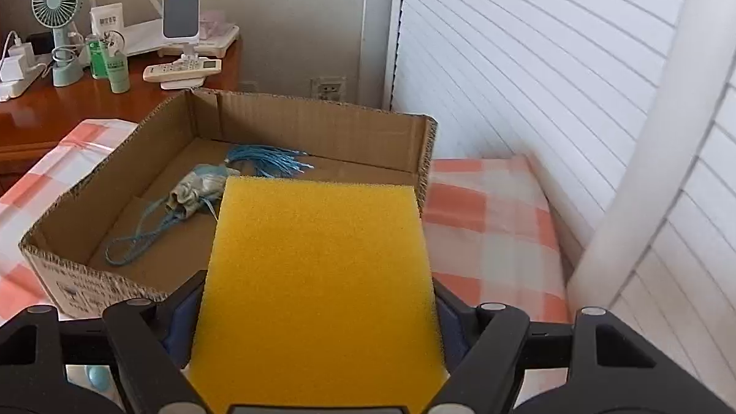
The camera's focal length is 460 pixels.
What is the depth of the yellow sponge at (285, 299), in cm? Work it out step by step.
Real span ≈ 6.5 cm
Edges: (202, 301), (434, 296)
Apparent span = √((434 - 202)² + (301 - 296)²) = 232 px
Depth = focal length × real span / apparent span = 460 × 6.5 / 232 = 12.9 cm
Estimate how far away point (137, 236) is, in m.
0.343
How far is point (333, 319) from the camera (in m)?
0.117
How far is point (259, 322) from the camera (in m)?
0.115
